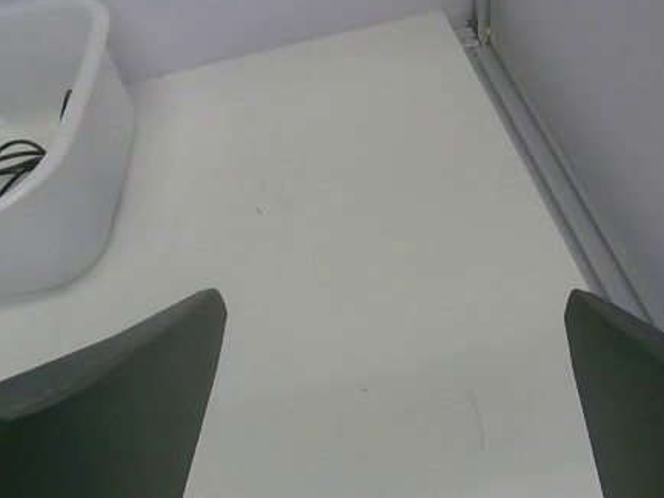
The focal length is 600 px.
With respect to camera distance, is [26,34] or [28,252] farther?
[26,34]

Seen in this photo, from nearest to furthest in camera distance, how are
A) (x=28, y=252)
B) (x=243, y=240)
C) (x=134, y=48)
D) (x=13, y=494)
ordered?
(x=13, y=494), (x=28, y=252), (x=243, y=240), (x=134, y=48)

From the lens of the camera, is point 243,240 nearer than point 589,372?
No

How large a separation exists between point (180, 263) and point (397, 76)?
0.358m

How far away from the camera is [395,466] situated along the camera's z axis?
47.6cm

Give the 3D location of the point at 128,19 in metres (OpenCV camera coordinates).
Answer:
(-0.255, -0.290, 0.775)

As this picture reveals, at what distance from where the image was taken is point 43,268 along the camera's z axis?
0.610 metres

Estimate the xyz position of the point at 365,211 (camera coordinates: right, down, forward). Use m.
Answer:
(0.036, -0.040, 0.637)

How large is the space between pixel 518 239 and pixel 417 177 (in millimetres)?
135

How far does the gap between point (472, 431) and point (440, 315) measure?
11.0 cm

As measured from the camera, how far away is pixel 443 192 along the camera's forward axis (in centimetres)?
63.2

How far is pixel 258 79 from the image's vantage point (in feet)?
2.634

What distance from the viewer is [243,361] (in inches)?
21.94

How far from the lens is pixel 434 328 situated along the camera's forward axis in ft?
1.772

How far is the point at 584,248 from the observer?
1.901 feet

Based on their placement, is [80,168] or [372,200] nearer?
[80,168]

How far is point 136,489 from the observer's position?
10.6 cm

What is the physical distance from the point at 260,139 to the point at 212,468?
1.271 ft

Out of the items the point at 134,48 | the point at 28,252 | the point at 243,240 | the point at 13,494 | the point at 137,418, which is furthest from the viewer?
the point at 134,48

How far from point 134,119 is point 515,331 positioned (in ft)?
1.772

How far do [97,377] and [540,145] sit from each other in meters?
0.663

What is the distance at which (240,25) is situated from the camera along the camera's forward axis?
806mm

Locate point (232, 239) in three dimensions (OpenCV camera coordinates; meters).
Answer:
(-0.103, -0.011, 0.647)
